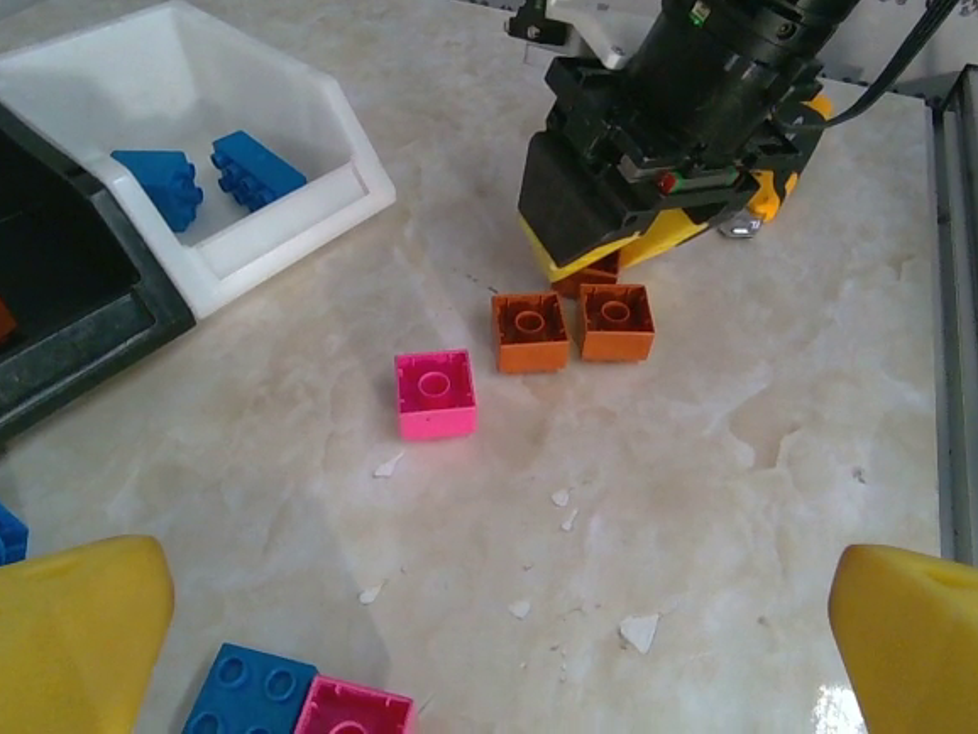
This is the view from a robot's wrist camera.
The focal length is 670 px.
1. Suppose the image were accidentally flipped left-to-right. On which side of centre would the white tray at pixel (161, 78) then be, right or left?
Right
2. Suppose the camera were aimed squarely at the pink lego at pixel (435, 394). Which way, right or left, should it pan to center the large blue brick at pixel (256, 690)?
Left
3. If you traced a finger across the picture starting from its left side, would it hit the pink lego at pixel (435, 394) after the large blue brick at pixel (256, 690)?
Yes
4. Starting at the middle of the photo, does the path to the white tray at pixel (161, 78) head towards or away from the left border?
Towards
